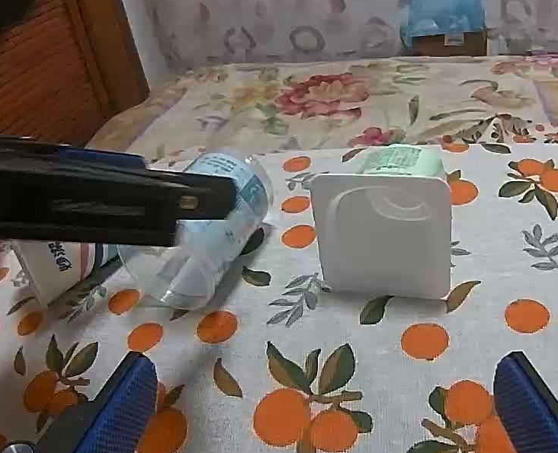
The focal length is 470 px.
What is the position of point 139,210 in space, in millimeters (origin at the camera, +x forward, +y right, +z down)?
(139, -42, -5)

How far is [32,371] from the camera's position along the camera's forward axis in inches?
9.26

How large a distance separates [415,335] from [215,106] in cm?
116.1

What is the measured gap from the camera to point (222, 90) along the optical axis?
4.443 ft

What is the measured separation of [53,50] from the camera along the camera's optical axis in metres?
1.169

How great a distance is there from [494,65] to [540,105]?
29.8 centimetres

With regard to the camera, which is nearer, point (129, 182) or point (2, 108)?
point (129, 182)

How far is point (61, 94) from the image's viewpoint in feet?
3.983

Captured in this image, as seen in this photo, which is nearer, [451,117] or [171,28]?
[451,117]

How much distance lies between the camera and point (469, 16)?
5.457 feet

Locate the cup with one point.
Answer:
(218, 228)

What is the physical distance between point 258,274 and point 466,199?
0.131m

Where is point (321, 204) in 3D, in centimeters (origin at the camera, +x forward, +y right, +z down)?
(21.4, 1.9, -1.0)

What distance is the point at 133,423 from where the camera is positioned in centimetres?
10.3

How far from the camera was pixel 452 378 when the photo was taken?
17.6cm

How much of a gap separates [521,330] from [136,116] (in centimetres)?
122.5

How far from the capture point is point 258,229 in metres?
0.293

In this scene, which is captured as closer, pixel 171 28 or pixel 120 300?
pixel 120 300
